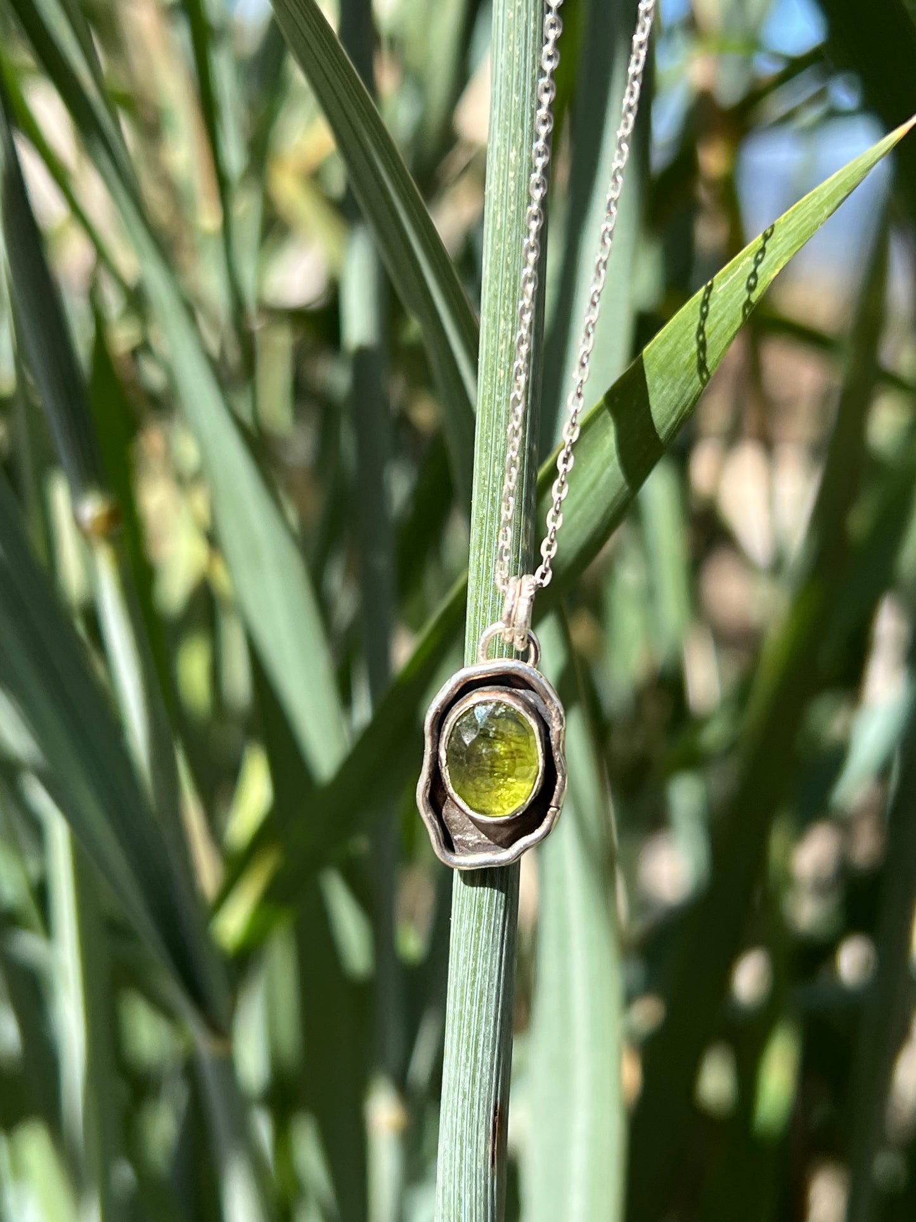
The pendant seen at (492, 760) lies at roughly 14.4 cm from the camera.
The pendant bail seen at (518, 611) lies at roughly 13.9 cm from the camera.
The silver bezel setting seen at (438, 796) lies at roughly 14.6 cm from the camera.
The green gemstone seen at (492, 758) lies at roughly 14.4 cm from the camera.
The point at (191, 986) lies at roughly 17.8 cm from the camera.
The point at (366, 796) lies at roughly 17.1 cm from the camera.
